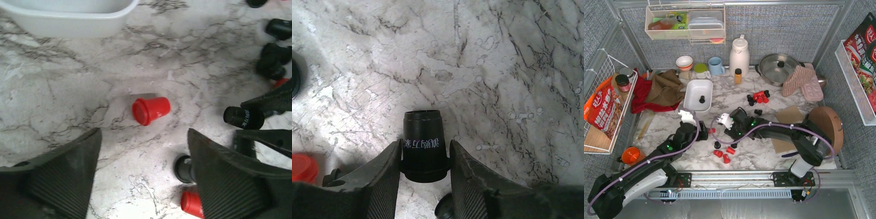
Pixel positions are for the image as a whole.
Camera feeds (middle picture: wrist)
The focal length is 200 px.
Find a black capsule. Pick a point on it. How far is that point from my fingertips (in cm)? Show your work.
Where the fingertips would meet: pixel (420, 147), depth: about 14.9 cm
Black capsule: pixel (423, 147), depth: about 12.2 cm
Ahead = object depth - fingertip depth = 12.2 - 14.9 = -2.7 cm
Right of the fingertips: about 0.3 cm
Down from the fingertips: about -0.3 cm
Distance = sqrt(ahead^2 + right^2 + down^2) = sqrt((-2.7)^2 + 0.3^2 + (-0.3)^2) = 2.7 cm
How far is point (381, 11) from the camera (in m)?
0.125
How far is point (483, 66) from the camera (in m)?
0.141
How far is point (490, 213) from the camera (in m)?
0.053
